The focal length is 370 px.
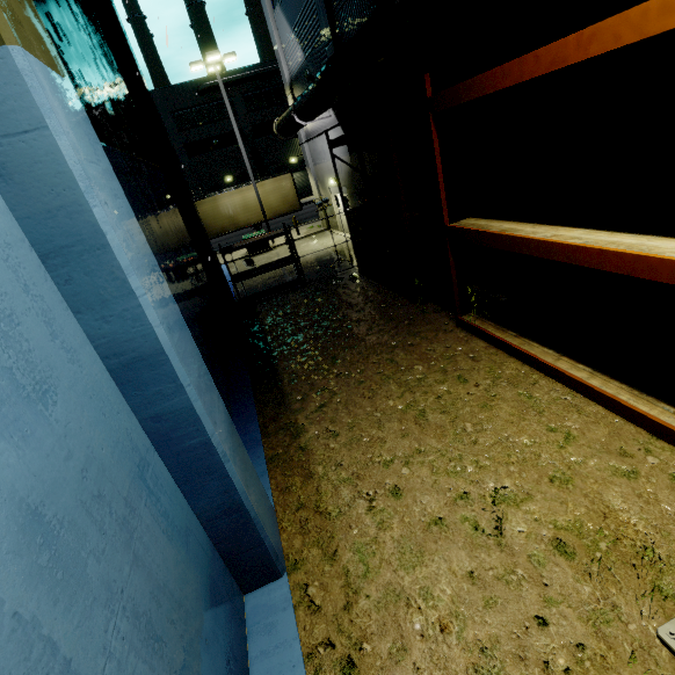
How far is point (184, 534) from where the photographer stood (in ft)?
10.4

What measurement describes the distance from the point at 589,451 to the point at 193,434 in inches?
183

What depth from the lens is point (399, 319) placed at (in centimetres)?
931

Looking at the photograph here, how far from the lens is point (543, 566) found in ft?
12.2

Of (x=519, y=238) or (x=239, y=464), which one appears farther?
(x=519, y=238)

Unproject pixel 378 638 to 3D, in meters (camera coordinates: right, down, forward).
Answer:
(0.38, 2.79, 3.52)

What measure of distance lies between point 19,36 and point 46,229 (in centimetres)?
111

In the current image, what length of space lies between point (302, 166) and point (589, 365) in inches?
1824

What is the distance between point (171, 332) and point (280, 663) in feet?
10.5

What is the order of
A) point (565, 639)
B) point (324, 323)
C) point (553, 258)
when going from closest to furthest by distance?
1. point (565, 639)
2. point (553, 258)
3. point (324, 323)

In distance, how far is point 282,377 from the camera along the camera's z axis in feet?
27.1

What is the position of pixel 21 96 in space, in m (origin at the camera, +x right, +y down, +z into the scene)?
(-1.88, -1.43, 2.12)

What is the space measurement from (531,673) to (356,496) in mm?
2368

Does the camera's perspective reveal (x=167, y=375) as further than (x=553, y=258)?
No

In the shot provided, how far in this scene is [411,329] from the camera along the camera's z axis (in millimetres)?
8669

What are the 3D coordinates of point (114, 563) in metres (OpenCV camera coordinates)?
(-1.26, 1.27, 2.09)

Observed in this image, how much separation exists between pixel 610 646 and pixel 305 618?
8.66 feet

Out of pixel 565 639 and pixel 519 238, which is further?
pixel 519 238

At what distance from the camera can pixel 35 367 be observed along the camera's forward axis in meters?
2.01

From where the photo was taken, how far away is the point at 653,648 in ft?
9.93

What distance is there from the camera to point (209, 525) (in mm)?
3655

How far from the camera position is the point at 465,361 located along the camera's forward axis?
7034mm

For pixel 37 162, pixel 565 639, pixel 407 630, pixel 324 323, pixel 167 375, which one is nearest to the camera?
pixel 37 162
